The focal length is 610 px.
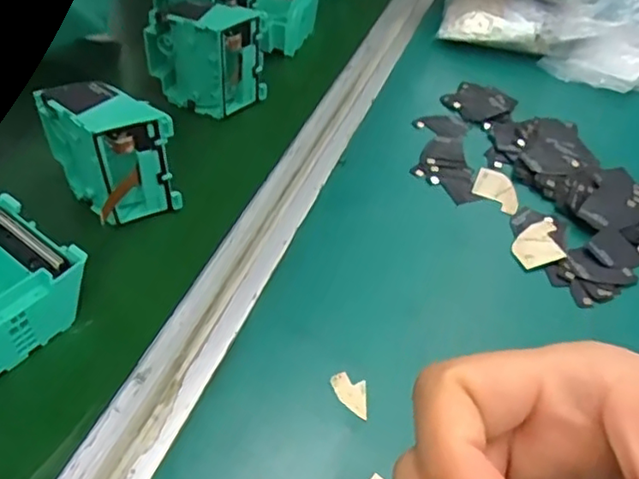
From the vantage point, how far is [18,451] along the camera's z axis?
1.030 feet

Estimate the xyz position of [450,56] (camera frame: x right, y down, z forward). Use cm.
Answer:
(11.4, -16.0, 53.5)

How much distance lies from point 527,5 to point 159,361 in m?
0.429

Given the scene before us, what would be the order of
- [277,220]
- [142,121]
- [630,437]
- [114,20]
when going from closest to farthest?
[630,437]
[142,121]
[277,220]
[114,20]

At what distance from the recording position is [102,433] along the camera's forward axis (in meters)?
0.292

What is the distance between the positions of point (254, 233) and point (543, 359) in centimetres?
25.3

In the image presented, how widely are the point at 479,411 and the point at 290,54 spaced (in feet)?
1.447

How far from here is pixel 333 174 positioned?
0.425m

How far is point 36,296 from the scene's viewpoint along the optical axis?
12.02 inches

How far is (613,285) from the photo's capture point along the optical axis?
372 mm

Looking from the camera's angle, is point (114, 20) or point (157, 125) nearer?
point (157, 125)

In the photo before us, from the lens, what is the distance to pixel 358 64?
520 mm

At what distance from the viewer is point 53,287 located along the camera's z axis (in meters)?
0.310

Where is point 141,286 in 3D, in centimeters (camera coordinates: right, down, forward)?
(-10.9, 2.9, 37.5)

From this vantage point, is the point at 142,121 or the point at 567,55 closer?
the point at 142,121

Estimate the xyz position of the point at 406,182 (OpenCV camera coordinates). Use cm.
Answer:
(6.0, -3.9, 42.6)

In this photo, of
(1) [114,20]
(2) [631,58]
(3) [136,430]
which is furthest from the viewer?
(1) [114,20]

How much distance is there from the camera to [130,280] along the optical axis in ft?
1.219

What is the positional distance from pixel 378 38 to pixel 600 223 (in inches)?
10.45

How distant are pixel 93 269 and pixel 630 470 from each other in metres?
0.299

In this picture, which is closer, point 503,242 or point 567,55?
point 503,242

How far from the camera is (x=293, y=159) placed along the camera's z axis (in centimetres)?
43.4

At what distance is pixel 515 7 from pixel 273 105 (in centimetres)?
22.7
